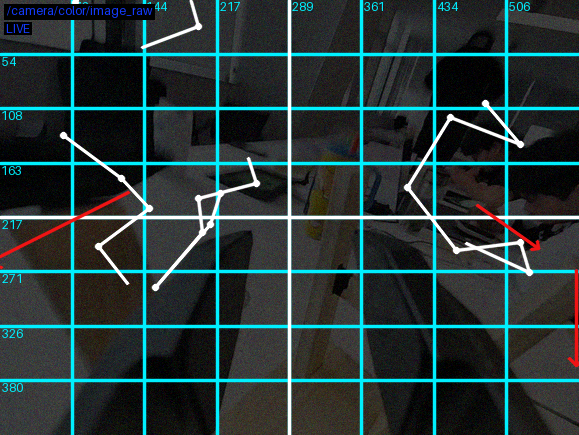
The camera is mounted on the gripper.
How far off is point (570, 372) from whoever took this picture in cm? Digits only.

40.6

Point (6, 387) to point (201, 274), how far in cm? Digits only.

31.5

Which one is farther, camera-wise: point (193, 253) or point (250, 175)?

point (250, 175)

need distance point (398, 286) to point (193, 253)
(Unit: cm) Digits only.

5.2

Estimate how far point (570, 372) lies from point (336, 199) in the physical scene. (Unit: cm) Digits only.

51.3

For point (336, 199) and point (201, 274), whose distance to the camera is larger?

point (336, 199)

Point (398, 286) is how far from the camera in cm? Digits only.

6.3

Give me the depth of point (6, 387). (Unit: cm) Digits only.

23.9

